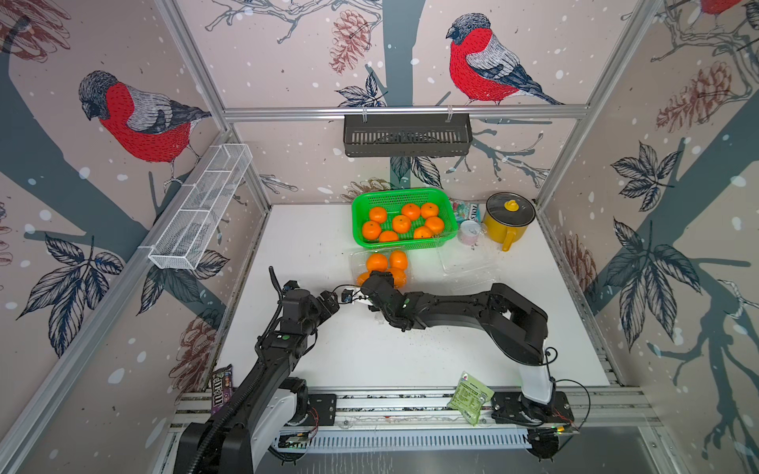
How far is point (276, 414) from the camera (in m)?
0.566
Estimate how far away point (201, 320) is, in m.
0.866
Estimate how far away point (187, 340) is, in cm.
80.5
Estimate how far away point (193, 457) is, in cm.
40.0
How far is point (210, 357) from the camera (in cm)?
88.8
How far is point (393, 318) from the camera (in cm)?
68.4
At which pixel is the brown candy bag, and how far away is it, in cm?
(222, 379), 78.7 cm
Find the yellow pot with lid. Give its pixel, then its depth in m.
(508, 215), 1.026 m
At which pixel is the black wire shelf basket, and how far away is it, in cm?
(368, 135), 107.8 cm
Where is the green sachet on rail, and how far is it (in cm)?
(467, 399), 75.4 cm
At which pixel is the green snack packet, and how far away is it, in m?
(465, 210), 1.160 m
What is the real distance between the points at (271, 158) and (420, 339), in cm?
85.4
